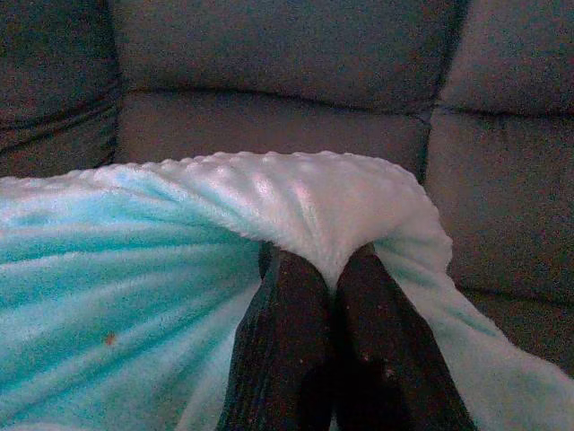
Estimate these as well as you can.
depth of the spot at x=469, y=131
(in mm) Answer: Depth: 533 mm.
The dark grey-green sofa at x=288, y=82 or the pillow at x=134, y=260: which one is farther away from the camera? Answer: The dark grey-green sofa, by depth.
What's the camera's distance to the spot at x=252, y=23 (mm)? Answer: It's about 496 mm away.
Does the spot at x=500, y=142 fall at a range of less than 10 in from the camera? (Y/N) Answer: N
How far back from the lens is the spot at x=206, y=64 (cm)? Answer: Approximately 54.0 cm.
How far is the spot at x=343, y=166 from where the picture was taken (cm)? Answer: Somewhere near 11.5 cm.
